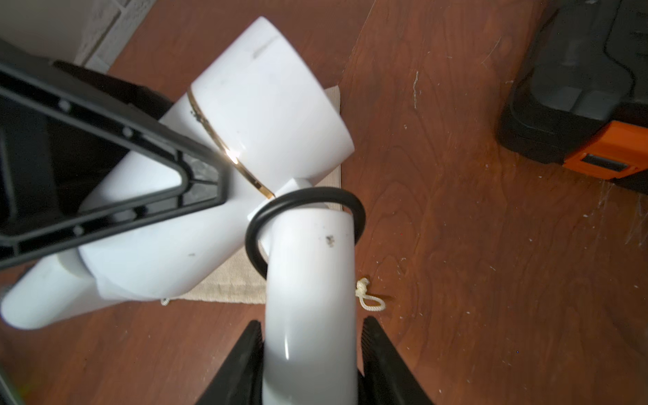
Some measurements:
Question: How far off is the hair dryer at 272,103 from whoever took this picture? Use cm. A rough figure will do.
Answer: 9 centimetres

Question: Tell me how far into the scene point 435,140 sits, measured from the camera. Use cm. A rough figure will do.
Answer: 26 centimetres

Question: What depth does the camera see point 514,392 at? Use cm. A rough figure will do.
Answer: 18 centimetres

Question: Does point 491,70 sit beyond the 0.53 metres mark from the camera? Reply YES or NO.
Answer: NO

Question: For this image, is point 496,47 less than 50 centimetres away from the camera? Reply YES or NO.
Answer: YES

